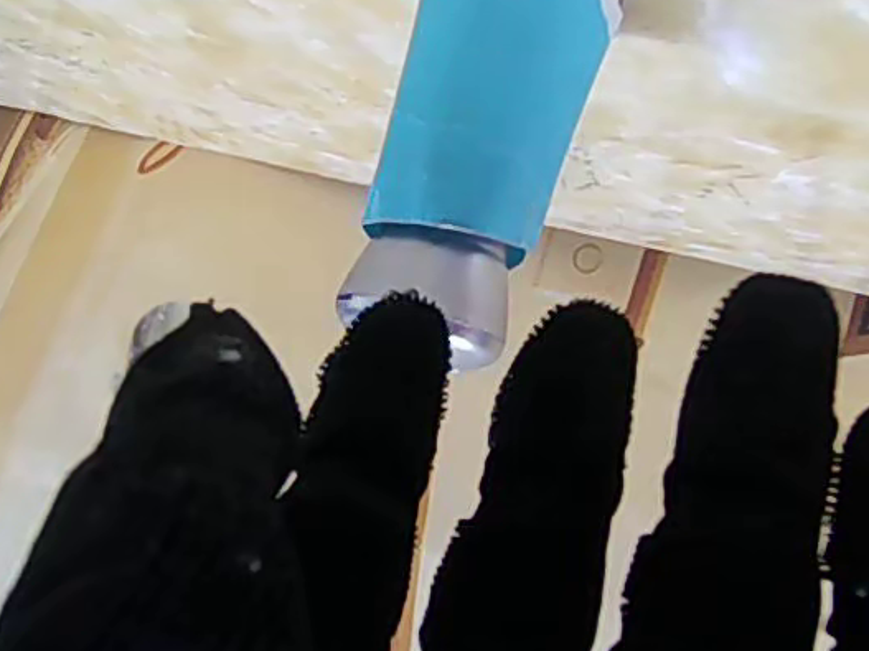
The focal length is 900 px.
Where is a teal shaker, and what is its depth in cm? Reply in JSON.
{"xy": [485, 121], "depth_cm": 18.0}
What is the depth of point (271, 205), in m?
0.48
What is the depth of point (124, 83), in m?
0.40
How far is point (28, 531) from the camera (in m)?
0.48
